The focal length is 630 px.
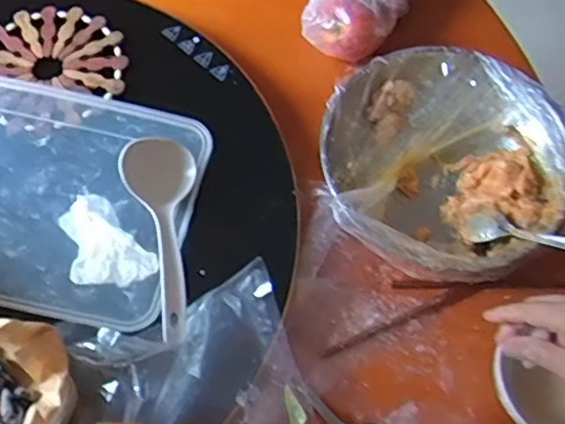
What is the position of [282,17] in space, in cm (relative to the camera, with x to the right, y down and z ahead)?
(0.0, -23.1, 74.8)

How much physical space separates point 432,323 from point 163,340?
0.264 metres

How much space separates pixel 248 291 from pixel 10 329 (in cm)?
20.5

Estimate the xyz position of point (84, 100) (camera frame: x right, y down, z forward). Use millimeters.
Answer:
(-212, -119, 678)

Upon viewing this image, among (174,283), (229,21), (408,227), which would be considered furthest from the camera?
(229,21)

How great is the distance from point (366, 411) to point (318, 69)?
0.381 m

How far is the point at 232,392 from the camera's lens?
555 millimetres

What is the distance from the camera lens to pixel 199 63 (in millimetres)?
714

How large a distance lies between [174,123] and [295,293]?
21.8cm

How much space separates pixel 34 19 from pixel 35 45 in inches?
1.43

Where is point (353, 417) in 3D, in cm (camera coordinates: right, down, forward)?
(6.7, 19.3, 59.2)

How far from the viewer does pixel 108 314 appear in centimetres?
58.6

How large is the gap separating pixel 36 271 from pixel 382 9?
0.460 metres

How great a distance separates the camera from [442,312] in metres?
0.631

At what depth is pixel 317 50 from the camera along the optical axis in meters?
0.734

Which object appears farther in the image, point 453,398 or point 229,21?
point 229,21

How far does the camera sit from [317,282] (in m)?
0.628

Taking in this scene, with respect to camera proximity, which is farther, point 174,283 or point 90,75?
point 90,75

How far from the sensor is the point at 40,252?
23.75 inches

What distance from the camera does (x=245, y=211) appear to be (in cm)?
68.6

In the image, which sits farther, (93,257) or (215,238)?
(215,238)

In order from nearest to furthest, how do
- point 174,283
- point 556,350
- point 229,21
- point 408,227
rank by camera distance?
point 556,350
point 174,283
point 408,227
point 229,21

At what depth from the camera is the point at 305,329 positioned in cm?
61.7
